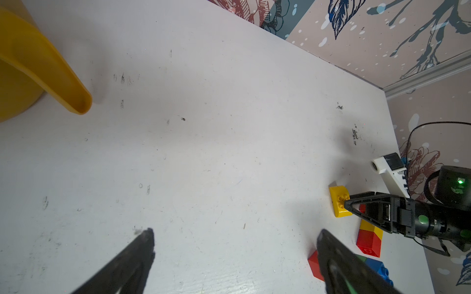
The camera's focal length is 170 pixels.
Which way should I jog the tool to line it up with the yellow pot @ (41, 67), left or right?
Left!
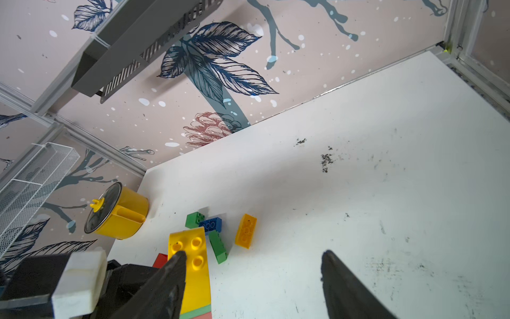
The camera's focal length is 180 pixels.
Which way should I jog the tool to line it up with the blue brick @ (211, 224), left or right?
Left!
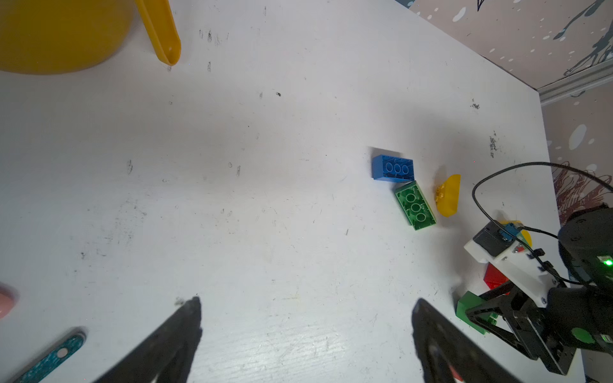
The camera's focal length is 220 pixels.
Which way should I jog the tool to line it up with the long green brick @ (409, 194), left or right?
Right!
